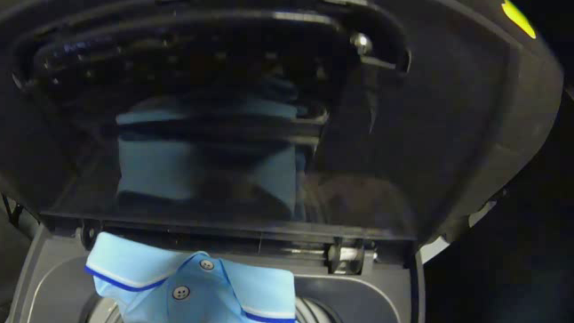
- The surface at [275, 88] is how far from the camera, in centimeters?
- Around 13.1 centimeters.
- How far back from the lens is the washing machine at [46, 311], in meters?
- About 0.172 meters from the camera.
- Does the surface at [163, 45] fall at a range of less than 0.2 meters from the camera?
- Yes.
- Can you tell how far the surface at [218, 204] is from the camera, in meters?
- 0.198 meters or so.
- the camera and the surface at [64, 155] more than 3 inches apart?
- Yes.
